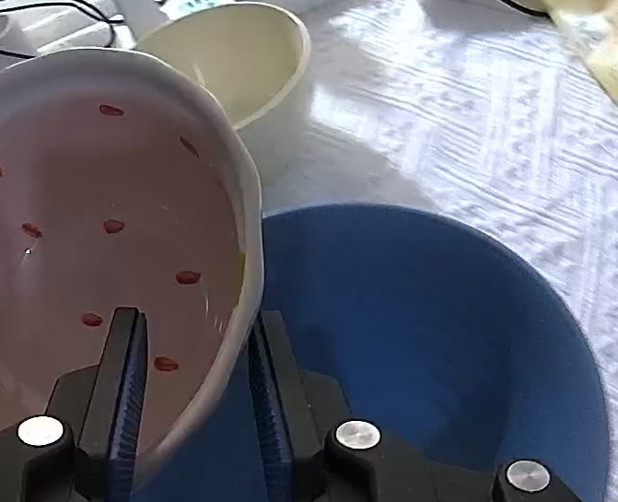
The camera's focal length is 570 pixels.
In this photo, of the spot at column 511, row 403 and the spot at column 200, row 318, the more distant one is the spot at column 511, row 403.
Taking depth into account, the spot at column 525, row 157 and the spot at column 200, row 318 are twenty-one centimetres apart.
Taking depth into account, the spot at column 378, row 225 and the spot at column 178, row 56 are twenty centimetres apart.
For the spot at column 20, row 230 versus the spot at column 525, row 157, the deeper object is the spot at column 525, row 157.
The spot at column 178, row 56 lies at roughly thirty-two centimetres from the camera.
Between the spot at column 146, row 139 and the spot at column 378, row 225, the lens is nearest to the spot at column 146, row 139.
